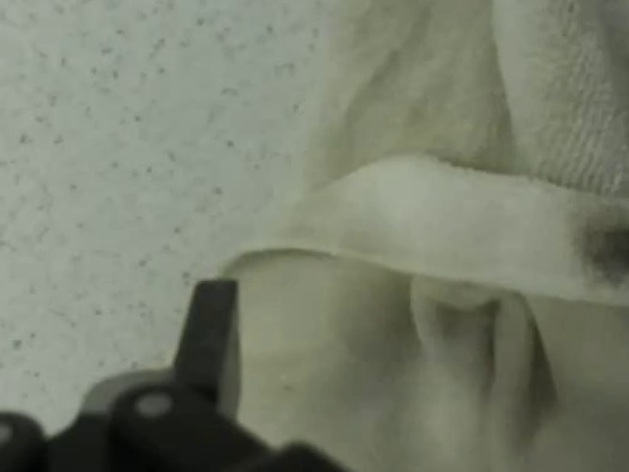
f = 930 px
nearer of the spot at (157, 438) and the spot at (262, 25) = The spot at (157, 438)
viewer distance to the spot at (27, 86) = 0.24 m
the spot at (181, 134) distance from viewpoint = 0.24 m
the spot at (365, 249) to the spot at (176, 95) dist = 0.06 m
